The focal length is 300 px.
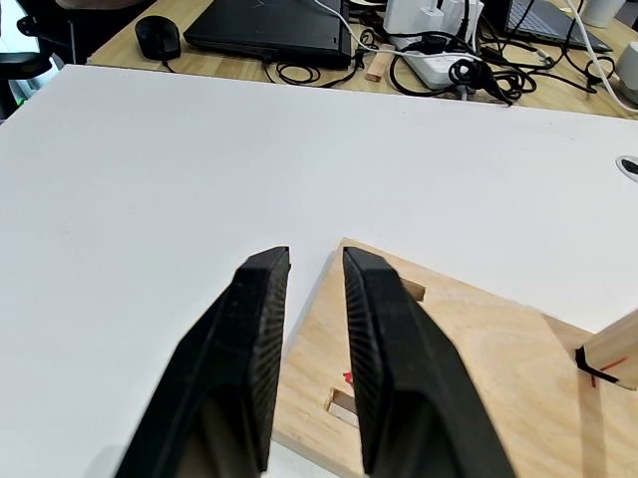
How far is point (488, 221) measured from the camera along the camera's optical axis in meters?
0.299

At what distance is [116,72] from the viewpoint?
0.436 m

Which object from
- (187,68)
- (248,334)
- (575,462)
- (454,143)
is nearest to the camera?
(248,334)

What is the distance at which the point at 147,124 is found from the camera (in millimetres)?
366

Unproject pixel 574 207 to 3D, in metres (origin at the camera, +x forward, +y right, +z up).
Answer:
(0.318, 0.271, 0.041)

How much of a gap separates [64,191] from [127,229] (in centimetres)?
8.8

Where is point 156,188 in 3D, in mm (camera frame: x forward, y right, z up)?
(303, -160, 58)

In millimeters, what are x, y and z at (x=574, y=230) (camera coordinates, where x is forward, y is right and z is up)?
(297, 253, 16)

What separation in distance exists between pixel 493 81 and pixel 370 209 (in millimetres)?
300

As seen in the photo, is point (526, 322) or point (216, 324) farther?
point (526, 322)

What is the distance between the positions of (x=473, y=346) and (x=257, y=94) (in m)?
0.398

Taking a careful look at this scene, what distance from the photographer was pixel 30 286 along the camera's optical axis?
233 millimetres

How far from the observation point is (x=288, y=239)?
27.4cm

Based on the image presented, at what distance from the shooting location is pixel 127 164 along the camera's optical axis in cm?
32.2

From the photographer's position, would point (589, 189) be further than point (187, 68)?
No

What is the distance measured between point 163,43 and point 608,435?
0.637 m

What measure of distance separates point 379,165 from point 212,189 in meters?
0.183

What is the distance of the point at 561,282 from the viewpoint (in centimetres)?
25.7

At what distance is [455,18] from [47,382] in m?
0.633

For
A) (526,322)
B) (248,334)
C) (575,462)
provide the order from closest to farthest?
(248,334) < (575,462) < (526,322)

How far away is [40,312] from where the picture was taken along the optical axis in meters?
0.222

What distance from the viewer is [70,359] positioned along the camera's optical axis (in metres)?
0.204

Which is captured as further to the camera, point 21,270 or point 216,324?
point 21,270
